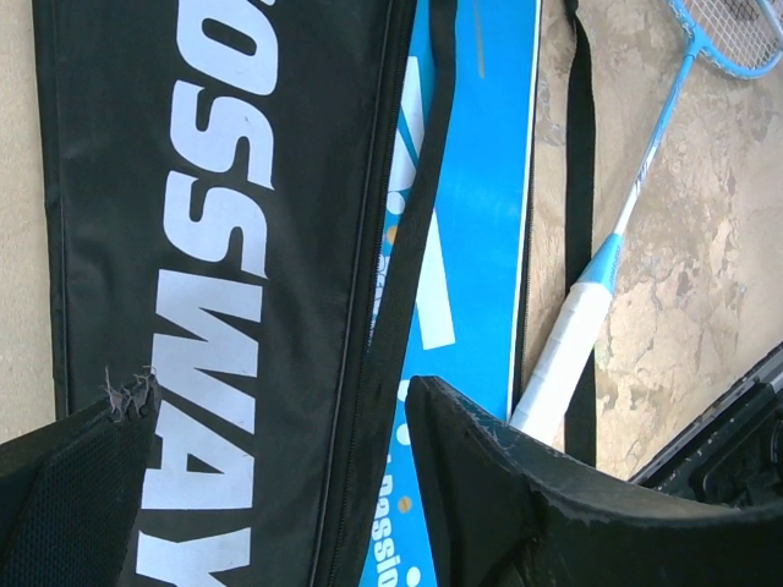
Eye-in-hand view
To bring the white grip tape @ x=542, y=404 over to the blue cover @ x=467, y=302, does the robot need to move it down or up in the image?
up
Tell me: which way should the gripper move sideways to avoid the white grip tape, left or right?
left
Say left or right: where is the blue cover @ x=467, y=302 relative to the gripper in the picture?
right
Would the gripper's fingertips pass the white grip tape on a forward move of 50 mm?
no
